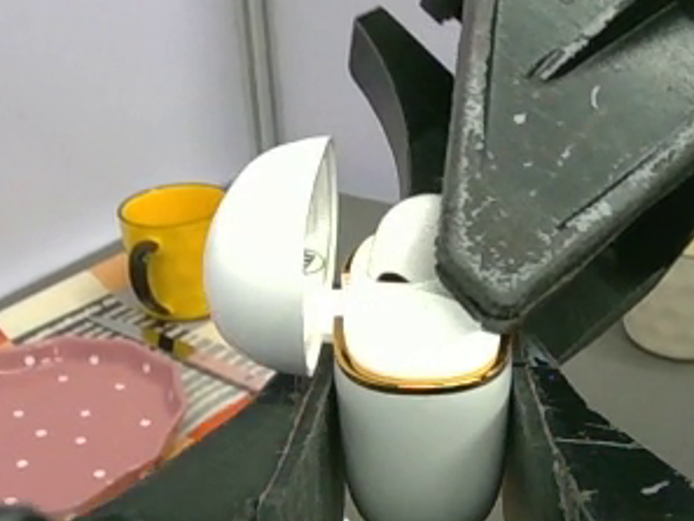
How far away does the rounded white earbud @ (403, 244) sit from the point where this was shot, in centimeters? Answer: About 12.4 centimeters.
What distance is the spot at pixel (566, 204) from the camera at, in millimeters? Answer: About 119 millimeters.
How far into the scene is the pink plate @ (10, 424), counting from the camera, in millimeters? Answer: About 609 millimeters.
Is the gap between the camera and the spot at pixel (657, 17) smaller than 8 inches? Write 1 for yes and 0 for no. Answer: 1
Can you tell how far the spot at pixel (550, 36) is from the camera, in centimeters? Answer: About 13.2 centimeters.
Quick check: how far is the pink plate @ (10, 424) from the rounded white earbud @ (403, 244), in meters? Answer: About 0.545 meters.
